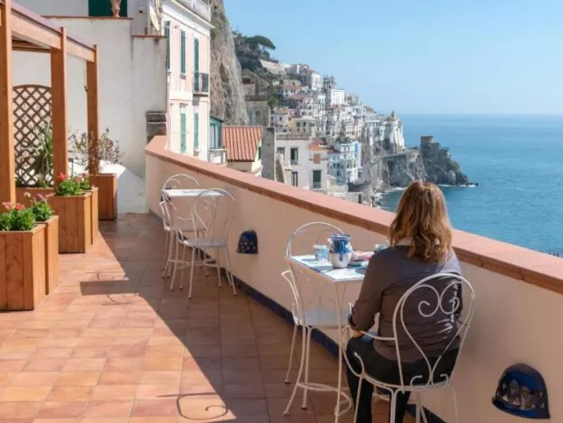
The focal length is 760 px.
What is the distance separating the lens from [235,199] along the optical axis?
7.02 metres

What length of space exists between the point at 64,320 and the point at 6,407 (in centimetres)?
175

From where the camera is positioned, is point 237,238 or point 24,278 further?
point 237,238

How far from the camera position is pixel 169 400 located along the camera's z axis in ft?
13.7

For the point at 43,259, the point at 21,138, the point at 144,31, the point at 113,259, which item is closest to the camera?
the point at 43,259

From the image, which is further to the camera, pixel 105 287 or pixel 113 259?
pixel 113 259

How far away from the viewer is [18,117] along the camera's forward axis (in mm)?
10520

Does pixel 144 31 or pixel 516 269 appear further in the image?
pixel 144 31

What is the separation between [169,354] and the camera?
16.3 feet

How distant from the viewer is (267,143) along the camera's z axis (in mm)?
50501

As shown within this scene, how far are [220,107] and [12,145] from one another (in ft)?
152

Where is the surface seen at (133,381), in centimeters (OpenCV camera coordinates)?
(-87, 99, 444)

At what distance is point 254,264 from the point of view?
6567 millimetres

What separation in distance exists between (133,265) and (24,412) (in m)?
3.95

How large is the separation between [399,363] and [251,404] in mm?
1245

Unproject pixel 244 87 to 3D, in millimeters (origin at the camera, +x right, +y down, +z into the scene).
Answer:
(-3623, -12165, 74629)

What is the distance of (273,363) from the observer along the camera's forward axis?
15.8ft

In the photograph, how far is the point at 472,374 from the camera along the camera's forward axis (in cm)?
345

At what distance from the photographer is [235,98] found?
185 ft

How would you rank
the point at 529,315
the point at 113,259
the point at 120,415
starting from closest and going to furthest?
the point at 529,315 < the point at 120,415 < the point at 113,259

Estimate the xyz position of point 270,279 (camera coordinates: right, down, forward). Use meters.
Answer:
(-0.09, 0.56, 6.21)

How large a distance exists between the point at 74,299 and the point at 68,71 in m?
8.30

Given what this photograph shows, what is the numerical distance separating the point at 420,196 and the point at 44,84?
1139 centimetres
